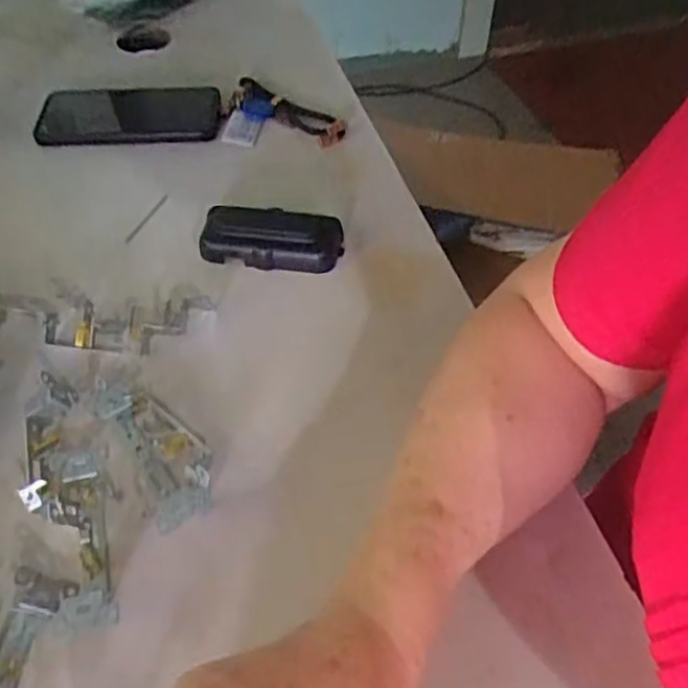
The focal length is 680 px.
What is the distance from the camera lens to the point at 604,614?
0.359 m

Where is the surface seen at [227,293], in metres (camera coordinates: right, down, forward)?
(-0.088, -0.038, 0.511)

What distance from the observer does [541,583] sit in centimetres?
36.9

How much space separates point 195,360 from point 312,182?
0.657ft

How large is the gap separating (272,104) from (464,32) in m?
1.924

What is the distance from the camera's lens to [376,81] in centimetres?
236.4

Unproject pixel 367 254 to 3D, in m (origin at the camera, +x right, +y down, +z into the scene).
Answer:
(0.019, -0.070, 0.536)

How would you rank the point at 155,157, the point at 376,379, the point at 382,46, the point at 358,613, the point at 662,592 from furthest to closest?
the point at 382,46, the point at 155,157, the point at 376,379, the point at 358,613, the point at 662,592

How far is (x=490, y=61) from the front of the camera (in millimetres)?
2534

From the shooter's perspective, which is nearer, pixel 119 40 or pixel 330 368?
pixel 330 368

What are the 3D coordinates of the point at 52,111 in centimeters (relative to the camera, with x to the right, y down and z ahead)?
(-28.9, -23.1, 67.4)

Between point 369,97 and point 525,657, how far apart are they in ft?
7.536

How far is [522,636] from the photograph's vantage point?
346mm

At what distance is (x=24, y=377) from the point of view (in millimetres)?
462

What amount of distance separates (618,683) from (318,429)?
210 millimetres

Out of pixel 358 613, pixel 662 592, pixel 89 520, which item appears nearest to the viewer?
pixel 662 592

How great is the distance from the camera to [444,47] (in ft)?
7.999

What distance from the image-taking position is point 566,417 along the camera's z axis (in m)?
0.367

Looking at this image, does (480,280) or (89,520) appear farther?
(480,280)

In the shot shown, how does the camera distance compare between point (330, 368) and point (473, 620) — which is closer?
point (473, 620)

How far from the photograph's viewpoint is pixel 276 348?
0.478 m

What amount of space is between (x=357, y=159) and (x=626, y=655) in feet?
1.429

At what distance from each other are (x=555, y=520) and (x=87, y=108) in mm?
565
